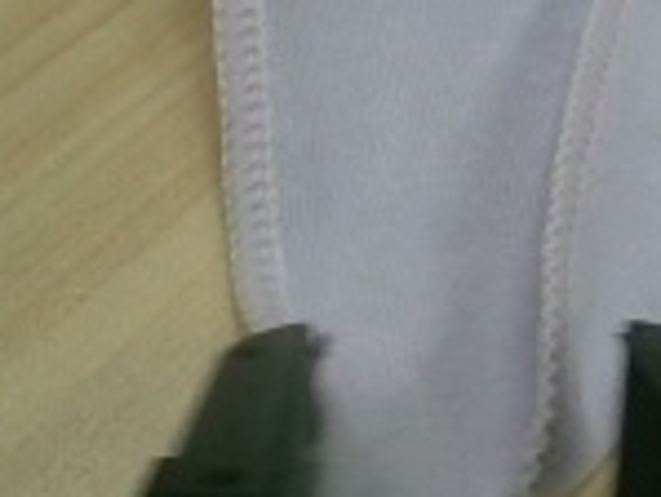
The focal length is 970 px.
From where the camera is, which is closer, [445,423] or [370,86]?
[445,423]

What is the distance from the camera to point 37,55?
5.90 inches

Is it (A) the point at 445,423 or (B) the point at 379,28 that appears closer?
(A) the point at 445,423

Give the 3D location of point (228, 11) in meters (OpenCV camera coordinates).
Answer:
(-0.014, -0.032, 0.136)

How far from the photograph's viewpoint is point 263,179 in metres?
0.124

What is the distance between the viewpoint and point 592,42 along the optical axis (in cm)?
14.9

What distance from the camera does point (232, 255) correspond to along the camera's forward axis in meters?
0.124

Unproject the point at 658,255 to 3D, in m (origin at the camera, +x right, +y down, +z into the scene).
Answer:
(0.046, 0.001, 0.134)

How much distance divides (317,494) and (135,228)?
0.180 feet

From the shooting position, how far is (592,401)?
0.116m

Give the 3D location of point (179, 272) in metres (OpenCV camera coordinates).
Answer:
(-0.020, 0.004, 0.133)

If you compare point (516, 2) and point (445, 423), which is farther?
point (516, 2)

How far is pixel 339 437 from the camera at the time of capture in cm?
10.5

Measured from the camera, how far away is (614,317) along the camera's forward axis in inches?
4.90

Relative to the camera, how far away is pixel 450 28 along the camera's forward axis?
0.150 meters

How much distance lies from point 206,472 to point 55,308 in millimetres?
61

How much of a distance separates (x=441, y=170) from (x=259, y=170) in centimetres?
2.6

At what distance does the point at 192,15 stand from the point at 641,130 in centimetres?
7.3

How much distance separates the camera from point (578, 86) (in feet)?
0.464

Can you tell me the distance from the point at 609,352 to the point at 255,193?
0.161ft

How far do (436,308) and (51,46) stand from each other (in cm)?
7.4
